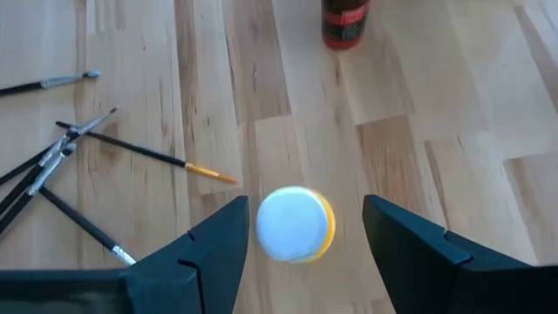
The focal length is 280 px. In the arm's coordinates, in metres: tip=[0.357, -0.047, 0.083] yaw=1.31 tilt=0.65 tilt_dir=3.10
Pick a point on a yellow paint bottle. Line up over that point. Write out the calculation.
Yellow paint bottle: pixel (295, 224)
Going straight down, the gripper lands at: (312, 205)
Offset right in the picture: about -0.006 m
Offset up in the picture: about -0.007 m
Picture right, in the arm's axes = (cos(yaw), sin(yaw)) = (cos(1.31), sin(1.31)) = (0.258, 0.966)
Picture up, in the arm's axes = (-sin(yaw), cos(yaw)) = (-0.966, 0.258)
Move = offset right * picture right + offset up * picture up = -0.006 * (0.258, 0.966) + (-0.007) * (-0.966, 0.258) = (0.005, -0.008) m
Target = tip + move = (0.357, -0.047) + (0.005, -0.008) = (0.362, -0.055) m
Distance to move = sqrt(0.005^2 + (-0.008)^2) = 0.009 m
Already lined up (within 0.02 m)? 0.009 < 0.02, so yes
